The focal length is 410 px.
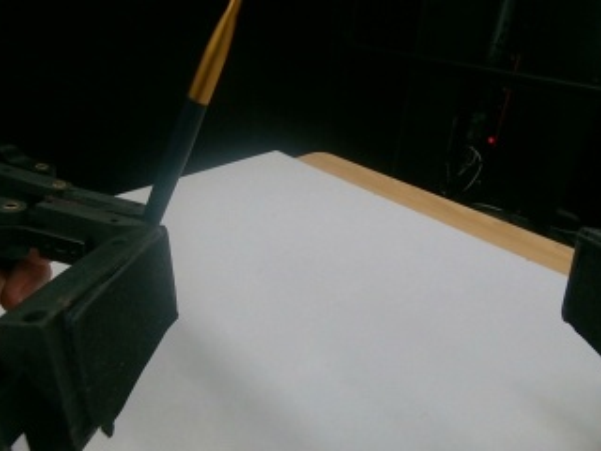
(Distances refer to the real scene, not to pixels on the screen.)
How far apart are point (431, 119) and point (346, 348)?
1369mm

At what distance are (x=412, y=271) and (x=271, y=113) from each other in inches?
45.79

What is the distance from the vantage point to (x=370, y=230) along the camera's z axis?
0.444 meters

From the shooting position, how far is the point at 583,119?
1.363m

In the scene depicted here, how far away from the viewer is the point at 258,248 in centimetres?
41.0

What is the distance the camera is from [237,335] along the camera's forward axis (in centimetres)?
30.9

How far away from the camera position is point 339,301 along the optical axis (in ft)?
1.120

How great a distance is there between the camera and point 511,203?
184.3 cm

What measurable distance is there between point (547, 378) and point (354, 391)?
0.137 meters

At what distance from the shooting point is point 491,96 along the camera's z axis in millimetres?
1865

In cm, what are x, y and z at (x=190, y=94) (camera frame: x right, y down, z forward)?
(-3.7, -4.5, 14.3)

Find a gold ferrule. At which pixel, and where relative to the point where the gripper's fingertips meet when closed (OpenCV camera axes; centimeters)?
(216,51), offset (-4.5, -6.7, 2.7)

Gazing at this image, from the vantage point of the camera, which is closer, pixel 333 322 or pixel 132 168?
pixel 333 322

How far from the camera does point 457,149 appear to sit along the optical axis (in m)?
1.830

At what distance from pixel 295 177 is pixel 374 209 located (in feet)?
0.425

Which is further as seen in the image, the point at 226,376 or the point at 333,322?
the point at 333,322

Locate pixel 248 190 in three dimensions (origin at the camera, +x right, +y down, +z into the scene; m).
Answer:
(-0.064, -0.044, 0.524)

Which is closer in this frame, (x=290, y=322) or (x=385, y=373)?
(x=385, y=373)
